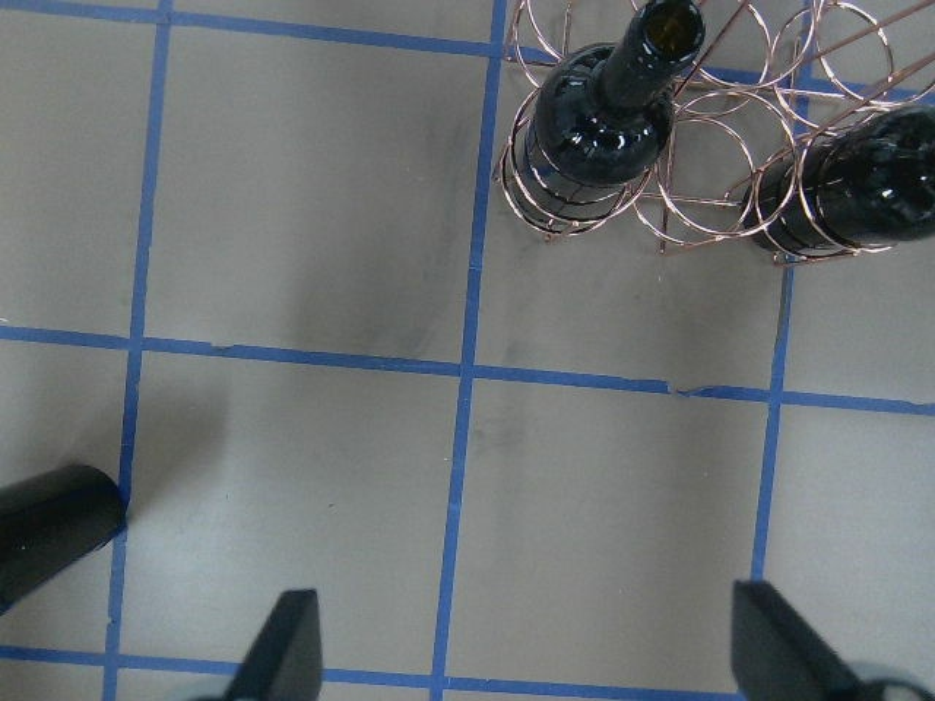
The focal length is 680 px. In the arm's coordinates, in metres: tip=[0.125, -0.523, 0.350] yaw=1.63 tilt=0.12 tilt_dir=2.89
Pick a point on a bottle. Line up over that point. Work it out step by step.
Bottle: pixel (602, 117)
Going straight down, the gripper lands at: (471, 439)
Offset right in the image ≈ 0.062 m
Offset up in the image ≈ 0.177 m
Image right, in the arm's axes = (cos(yaw), sin(yaw)) = (cos(1.63), sin(1.63)) = (-0.059, 0.998)
Image up, in the arm's axes = (-sin(yaw), cos(yaw)) = (-0.998, -0.059)
Move = offset right * image right + offset up * image up = 0.062 * (-0.059, 0.998) + 0.177 * (-0.998, -0.059) = (-0.180, 0.051) m
Goal = tip + move = (0.125, -0.523) + (-0.180, 0.051) = (-0.055, -0.472) m
Distance to move = sqrt((-0.180)^2 + 0.051^2) = 0.187 m
Lined up already (within 0.02 m)? 0.187 >= 0.02, so no
